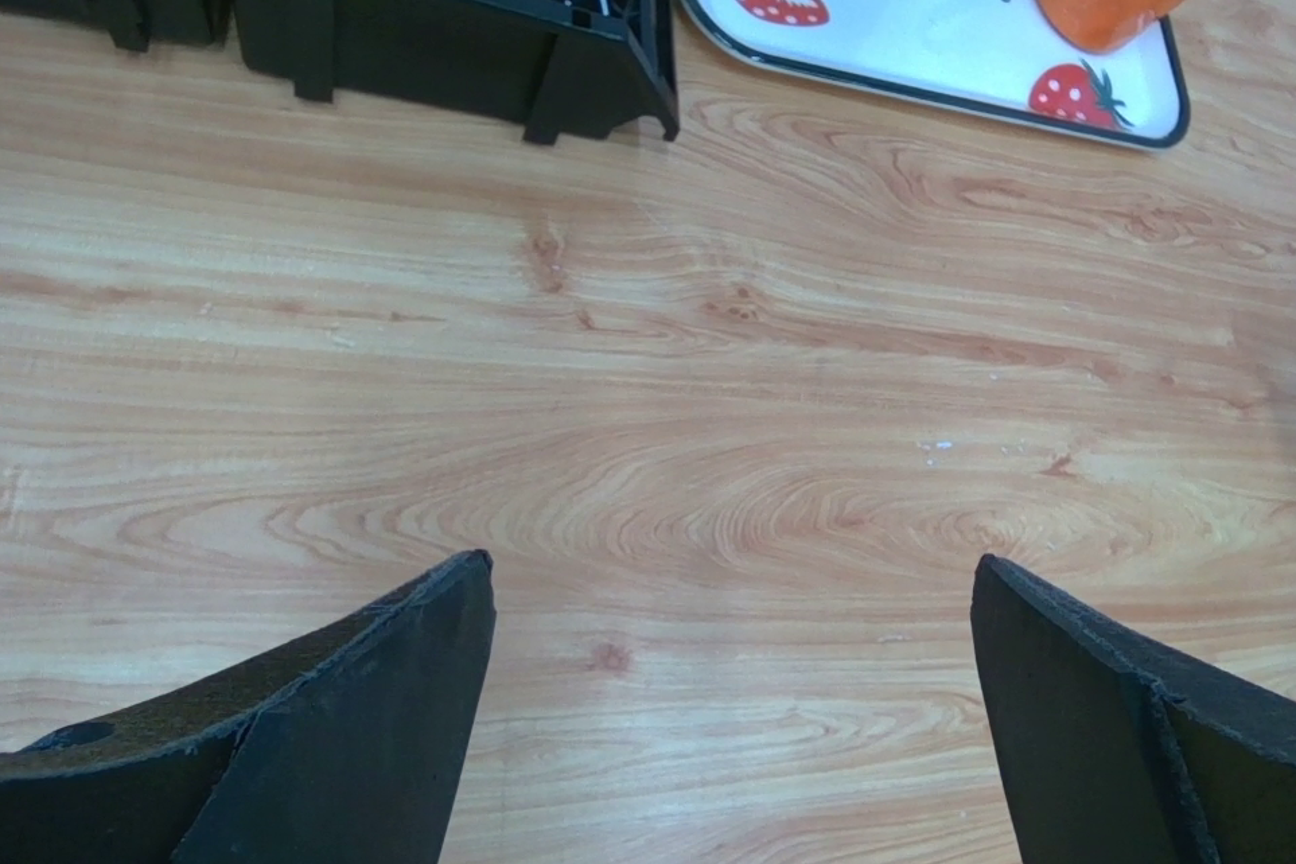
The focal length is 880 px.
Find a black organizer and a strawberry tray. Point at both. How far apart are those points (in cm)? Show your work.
Black organizer: at (470, 42), depth ~ 32.4 cm
Strawberry tray: at (936, 38), depth ~ 49.8 cm
Difference in the image plane ~ 23.1 cm
Depth difference = 49.8 - 32.4 = 17.4 cm
Straight-line distance = sqrt(difference in the image plane**2 + depth difference**2) = sqrt(23.1**2 + 17.4**2) = 28.9 cm
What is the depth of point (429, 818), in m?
0.12
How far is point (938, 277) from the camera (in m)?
0.46
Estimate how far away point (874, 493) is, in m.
0.41
